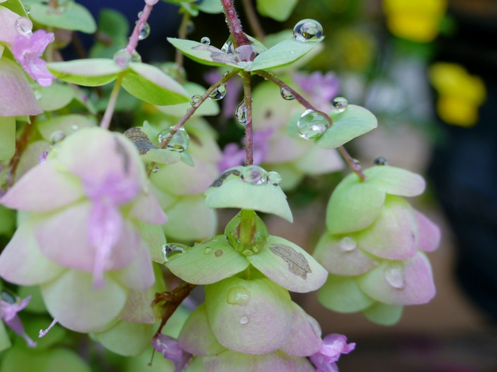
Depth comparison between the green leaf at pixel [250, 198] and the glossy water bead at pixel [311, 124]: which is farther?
The glossy water bead.
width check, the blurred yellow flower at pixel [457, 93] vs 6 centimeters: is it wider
No.
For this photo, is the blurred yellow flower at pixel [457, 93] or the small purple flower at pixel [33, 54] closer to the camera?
The small purple flower.
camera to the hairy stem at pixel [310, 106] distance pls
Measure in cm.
14 centimeters.
